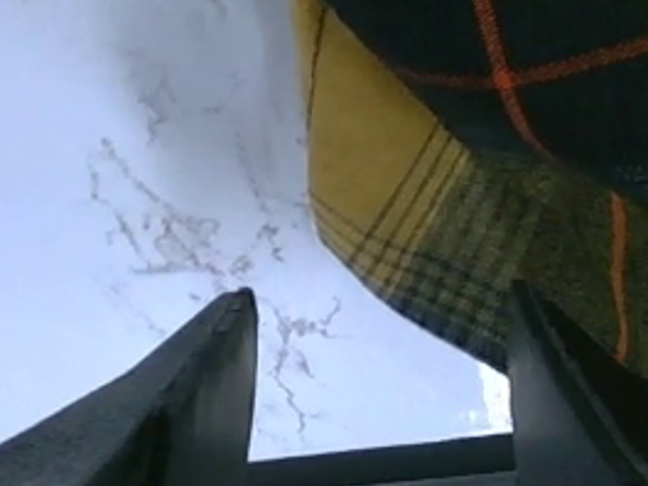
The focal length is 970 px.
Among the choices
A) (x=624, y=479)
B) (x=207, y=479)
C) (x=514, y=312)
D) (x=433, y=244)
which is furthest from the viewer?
(x=433, y=244)

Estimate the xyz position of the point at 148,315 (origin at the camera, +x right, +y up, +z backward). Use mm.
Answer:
(-35, -14, -197)

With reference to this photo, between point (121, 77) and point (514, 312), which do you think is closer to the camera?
point (514, 312)

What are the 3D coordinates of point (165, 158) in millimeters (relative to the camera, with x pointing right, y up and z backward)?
(-28, 15, -171)

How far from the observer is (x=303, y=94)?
0.511 ft

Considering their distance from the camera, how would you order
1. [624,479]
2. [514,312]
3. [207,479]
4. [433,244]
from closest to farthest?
[624,479], [207,479], [514,312], [433,244]

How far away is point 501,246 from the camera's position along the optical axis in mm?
158

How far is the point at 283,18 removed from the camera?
0.151 metres

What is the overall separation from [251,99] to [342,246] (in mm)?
29

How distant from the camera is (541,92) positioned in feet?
0.398

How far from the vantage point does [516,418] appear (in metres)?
0.137

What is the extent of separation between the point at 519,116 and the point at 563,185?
28 millimetres

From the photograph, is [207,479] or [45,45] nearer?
[207,479]

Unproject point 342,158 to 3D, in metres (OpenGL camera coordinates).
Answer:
(0.003, 0.014, -0.155)

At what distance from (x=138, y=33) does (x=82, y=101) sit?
0.058 feet

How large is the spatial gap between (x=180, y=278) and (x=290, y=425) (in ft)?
0.156

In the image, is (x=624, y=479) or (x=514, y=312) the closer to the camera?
(x=624, y=479)

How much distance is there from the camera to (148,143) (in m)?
0.169

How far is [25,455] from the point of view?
86 millimetres

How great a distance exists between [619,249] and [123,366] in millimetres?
110

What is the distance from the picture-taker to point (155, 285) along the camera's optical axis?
0.629 ft

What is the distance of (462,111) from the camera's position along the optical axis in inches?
5.00
